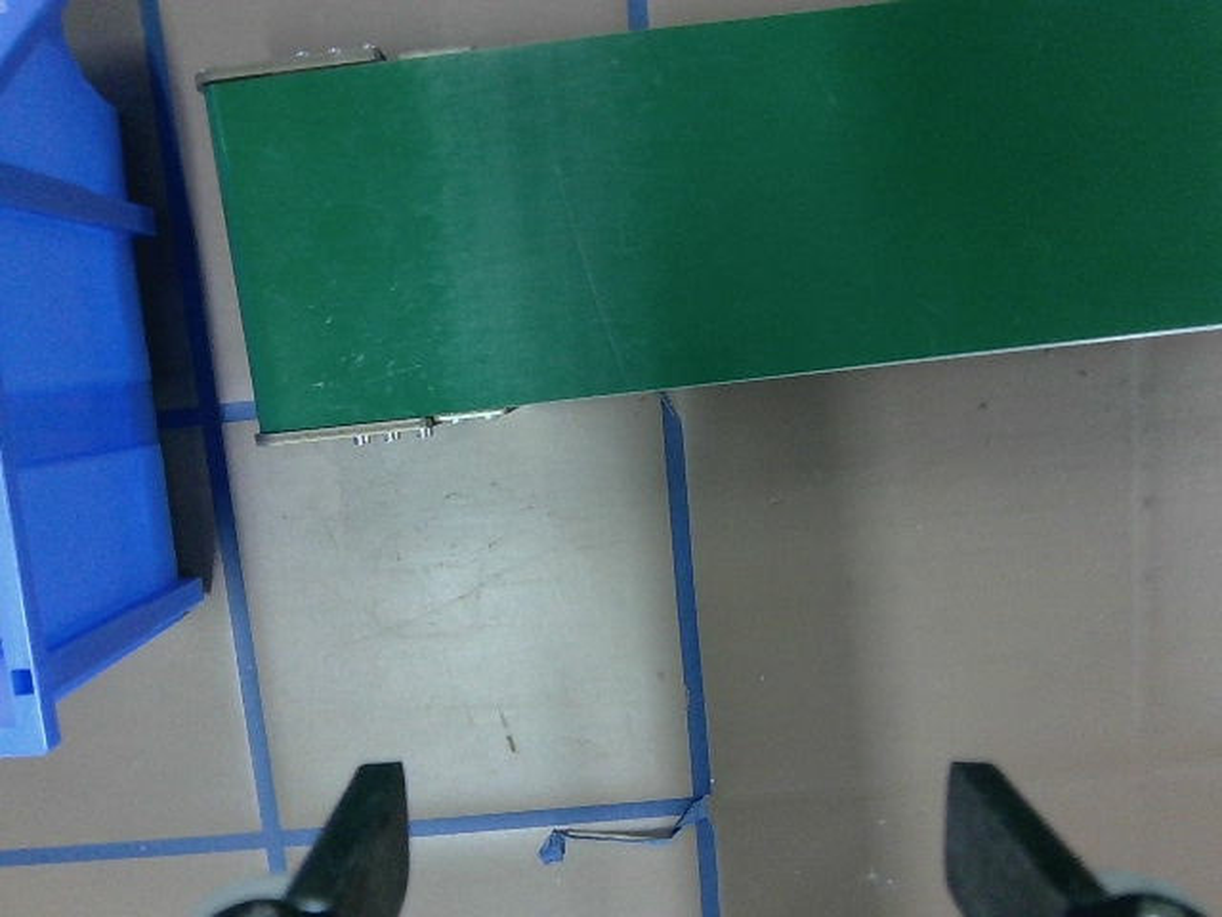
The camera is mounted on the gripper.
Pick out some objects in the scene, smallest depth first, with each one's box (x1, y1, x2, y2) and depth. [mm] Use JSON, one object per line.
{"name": "green conveyor belt", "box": [204, 0, 1222, 432], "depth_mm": 379}
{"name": "blue plastic bin", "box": [0, 0, 202, 757], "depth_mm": 387}

